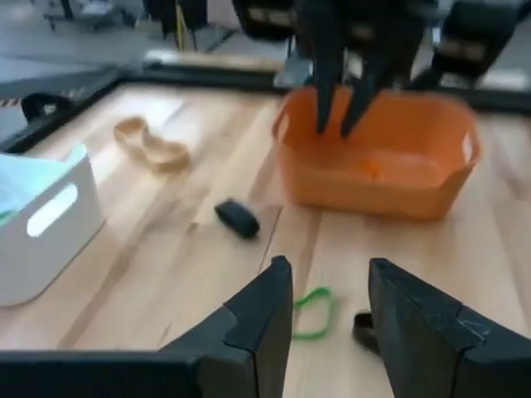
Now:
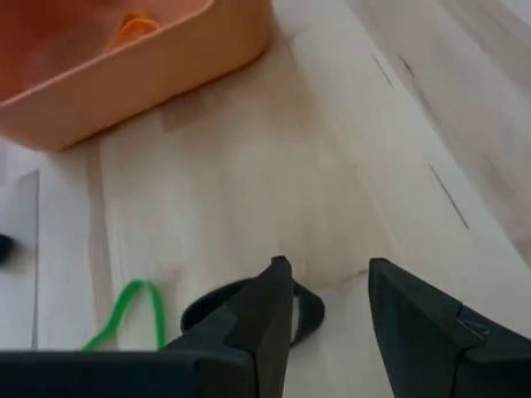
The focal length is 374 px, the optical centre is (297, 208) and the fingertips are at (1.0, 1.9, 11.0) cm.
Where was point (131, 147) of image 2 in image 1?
[341, 225]
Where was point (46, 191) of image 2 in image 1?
[283, 220]
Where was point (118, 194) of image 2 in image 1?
[326, 244]
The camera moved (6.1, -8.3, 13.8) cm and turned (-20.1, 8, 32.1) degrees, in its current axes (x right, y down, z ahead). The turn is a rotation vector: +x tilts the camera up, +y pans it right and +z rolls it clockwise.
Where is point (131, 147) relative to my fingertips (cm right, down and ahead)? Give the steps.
Same point in image 1: (341, 225)
Lens distortion: small
With the camera's turn undone = (341, 225) rotated by (20.1, -8, -32.1) degrees = (257, 84)
Disparity in x = 257 − 131 = 126 px
Pixels from centre = 257 − 297 = -40 px
Depth = (focal length × move right − pixels from centre × move ahead) ÷ disparity = (374 × 6.1 − (-40) × 13.8) ÷ 126 = (2281.4 − (-552)) ÷ 126 = 2833.4 ÷ 126 = 22.5 cm
Right of the camera = (x − centre x) × depth ÷ focal length = (131 − 297) × 22.5 ÷ 374 = -10.0 cm
Down from the camera = (y − centre y) × depth ÷ focal length = (147 − 208) × 22.5 ÷ 374 = -3.7 cm
Offset = (right, down, depth) − fingertips = (-10.0, -3.7, 22.5) − (1.0, 1.9, 11.0) = (-11.0, -5.6, 11.5) cm
If I closed now, would that point be between the fingertips? no
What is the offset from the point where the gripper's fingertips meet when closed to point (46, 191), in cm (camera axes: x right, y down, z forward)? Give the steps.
Same point in image 1: (283, 220)
Lens distortion: small
With the camera's turn undone = (283, 220) rotated by (20.1, -8, -32.1) degrees = (202, 112)
Disparity in x = 202 − 46 = 156 px
Pixels from centre = 202 − 297 = -95 px
Depth = (focal length × move right − pixels from centre × move ahead) ÷ disparity = (374 × 6.1 − (-95) × 13.8) ÷ 156 = (2281.4 − (-1311)) ÷ 156 = 3592.4 ÷ 156 = 23.0 cm
Right of the camera ≈ -15.6 cm
Down from the camera ≈ -1.0 cm
Offset = (right, down, depth) − fingertips = (-15.6, -1.0, 23.0) − (1.0, 1.9, 11.0) = (-16.6, -2.9, 12.0) cm
If I closed now, would that point be between the fingertips? no
